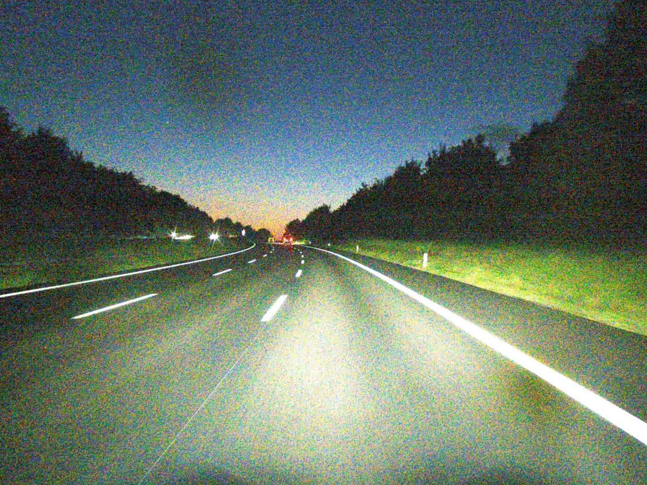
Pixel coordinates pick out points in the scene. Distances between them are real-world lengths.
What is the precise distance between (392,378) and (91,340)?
5528 mm

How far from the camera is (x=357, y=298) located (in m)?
19.3

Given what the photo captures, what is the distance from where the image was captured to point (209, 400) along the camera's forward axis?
22.6ft

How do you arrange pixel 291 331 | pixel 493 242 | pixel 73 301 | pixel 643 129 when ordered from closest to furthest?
1. pixel 291 331
2. pixel 73 301
3. pixel 643 129
4. pixel 493 242

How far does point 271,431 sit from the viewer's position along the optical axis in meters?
5.80

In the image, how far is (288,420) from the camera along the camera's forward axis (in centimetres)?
615

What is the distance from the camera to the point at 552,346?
10517 mm

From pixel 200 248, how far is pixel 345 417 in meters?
57.4

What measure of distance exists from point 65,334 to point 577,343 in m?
8.28

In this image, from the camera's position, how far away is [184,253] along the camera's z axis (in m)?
55.3

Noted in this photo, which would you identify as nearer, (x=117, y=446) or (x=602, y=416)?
(x=117, y=446)

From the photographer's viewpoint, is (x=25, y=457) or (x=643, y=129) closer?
(x=25, y=457)

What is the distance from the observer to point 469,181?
54.0 metres

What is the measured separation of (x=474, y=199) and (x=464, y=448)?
42.6 meters

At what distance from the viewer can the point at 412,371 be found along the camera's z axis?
8.38m

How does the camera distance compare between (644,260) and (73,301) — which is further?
(644,260)

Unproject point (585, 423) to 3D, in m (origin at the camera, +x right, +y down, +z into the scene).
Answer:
(2.26, 1.49, 5.98)

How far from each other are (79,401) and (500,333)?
7.50m

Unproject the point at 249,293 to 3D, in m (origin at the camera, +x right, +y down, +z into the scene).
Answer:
(-2.23, 1.46, 21.20)

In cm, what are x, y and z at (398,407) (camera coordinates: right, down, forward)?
(70, 148, 657)

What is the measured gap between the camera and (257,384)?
774 cm

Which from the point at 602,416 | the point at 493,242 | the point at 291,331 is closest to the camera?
the point at 602,416

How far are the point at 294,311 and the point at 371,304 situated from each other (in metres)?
2.79
